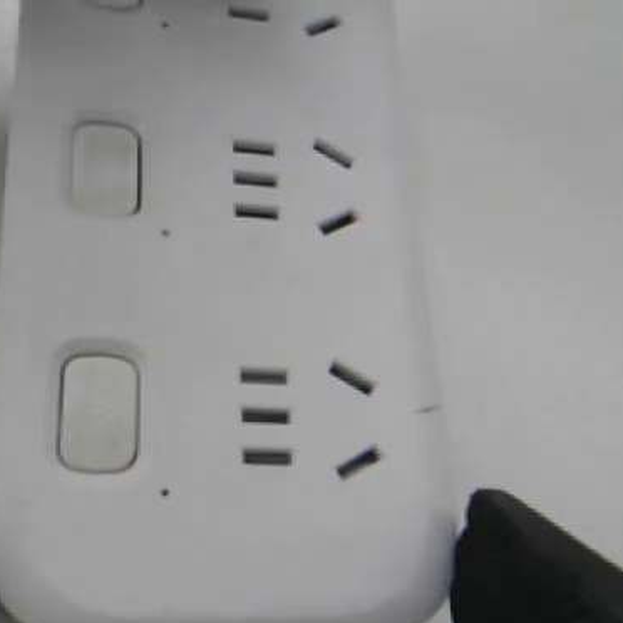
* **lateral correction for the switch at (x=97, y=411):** left
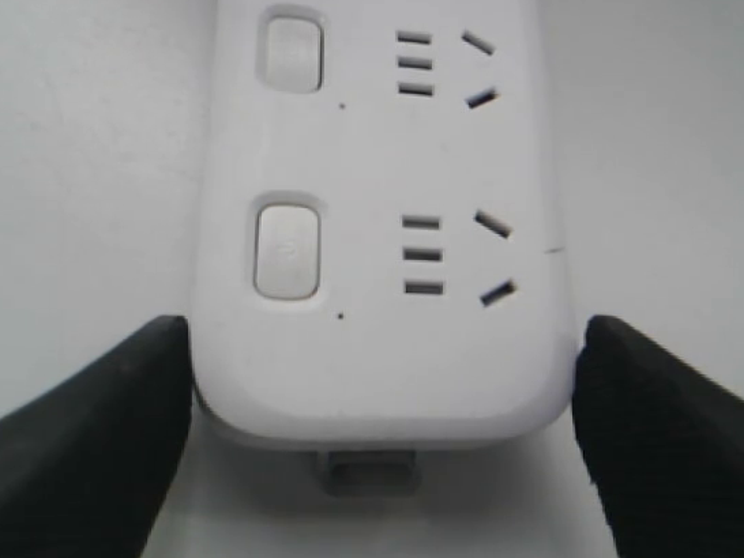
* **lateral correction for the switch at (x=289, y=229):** left
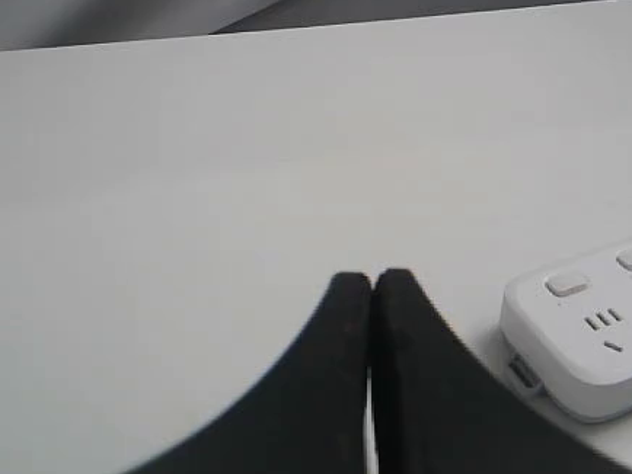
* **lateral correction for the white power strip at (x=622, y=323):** right
